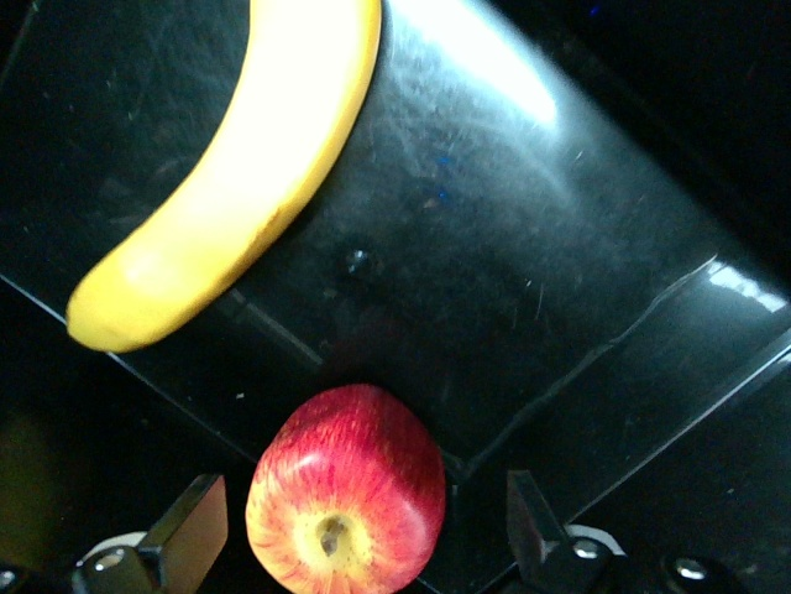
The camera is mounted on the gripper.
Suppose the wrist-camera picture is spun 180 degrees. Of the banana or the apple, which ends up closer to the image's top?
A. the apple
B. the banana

A

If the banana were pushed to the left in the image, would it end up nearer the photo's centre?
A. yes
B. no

B

